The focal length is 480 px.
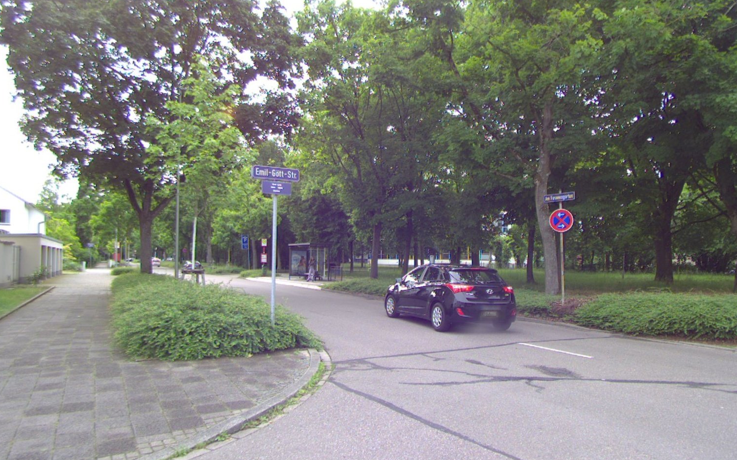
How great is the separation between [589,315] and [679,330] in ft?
6.34

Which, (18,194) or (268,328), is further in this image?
(18,194)

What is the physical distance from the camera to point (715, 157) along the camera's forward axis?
16300 millimetres

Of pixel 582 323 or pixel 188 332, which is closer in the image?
pixel 188 332

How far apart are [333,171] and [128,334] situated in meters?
17.6

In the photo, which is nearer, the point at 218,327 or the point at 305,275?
the point at 218,327

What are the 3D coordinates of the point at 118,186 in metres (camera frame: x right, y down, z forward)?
(-13.04, -2.15, 25.01)

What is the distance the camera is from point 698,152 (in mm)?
15500

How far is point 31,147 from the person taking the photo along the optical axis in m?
21.5

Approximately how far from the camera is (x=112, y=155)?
20.0 metres

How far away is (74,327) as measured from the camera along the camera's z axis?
911cm

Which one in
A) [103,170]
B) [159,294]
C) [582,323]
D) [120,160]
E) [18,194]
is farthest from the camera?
[18,194]

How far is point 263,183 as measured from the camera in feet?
25.8

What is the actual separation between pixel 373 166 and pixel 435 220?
11.4m

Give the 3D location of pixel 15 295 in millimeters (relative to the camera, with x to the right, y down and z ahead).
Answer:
(-10918, 1956, 14618)

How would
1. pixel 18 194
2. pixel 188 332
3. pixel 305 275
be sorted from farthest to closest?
pixel 18 194
pixel 305 275
pixel 188 332

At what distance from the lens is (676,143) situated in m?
16.1

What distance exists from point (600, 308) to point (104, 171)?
2057cm

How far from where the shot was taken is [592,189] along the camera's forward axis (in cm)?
1813

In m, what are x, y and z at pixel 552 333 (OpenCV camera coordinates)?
(3.82, 2.08, 10.04)

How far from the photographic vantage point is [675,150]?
1692 centimetres

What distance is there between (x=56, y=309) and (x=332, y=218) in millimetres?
28358

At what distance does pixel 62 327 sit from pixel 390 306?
743cm
